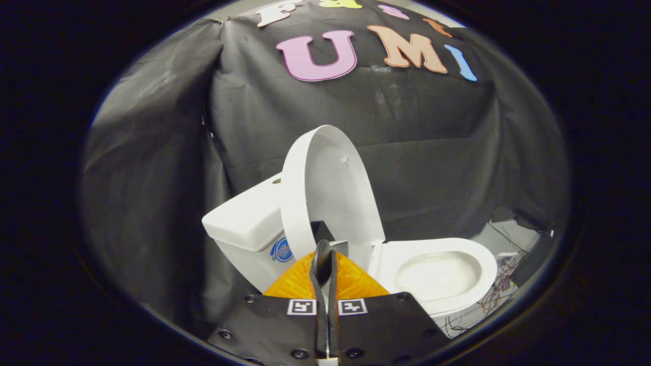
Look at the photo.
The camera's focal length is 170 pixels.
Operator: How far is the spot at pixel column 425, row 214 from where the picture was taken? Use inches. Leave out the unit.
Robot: 27.3
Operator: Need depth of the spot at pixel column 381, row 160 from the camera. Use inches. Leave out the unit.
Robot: 23.9
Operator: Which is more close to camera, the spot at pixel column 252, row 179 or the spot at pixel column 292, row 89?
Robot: spot at pixel column 292, row 89
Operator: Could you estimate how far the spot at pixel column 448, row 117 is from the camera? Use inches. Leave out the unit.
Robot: 20.8
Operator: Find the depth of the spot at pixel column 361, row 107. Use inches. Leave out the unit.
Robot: 20.7
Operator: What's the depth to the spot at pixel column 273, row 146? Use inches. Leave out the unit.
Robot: 21.6
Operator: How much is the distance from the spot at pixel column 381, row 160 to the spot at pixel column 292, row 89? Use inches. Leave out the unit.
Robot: 17.9
